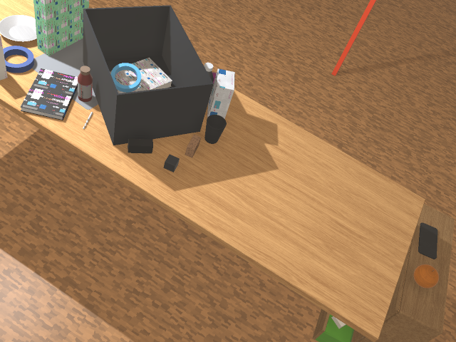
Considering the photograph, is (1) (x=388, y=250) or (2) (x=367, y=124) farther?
(2) (x=367, y=124)

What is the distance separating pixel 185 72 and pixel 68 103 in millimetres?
400

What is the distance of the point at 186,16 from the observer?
3.422 meters

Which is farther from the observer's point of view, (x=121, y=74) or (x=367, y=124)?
(x=367, y=124)

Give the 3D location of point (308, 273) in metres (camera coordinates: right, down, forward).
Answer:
(0.236, 0.298, 1.382)

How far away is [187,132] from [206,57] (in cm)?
171.9

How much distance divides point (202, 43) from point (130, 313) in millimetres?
1969

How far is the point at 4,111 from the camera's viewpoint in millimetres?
2519

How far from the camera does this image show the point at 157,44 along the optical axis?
5.779 ft

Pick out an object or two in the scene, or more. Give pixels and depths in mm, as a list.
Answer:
- book [50,94]: 1541 mm

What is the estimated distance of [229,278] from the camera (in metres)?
2.236

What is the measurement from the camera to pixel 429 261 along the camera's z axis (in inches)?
70.34

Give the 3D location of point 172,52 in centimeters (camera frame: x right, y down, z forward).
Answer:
(-19.8, -42.6, 170.2)

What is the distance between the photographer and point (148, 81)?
1.667 metres

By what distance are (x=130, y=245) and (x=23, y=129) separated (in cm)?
87.4

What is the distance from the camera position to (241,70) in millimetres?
3194

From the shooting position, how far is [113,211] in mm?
2308

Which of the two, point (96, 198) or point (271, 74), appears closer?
point (96, 198)
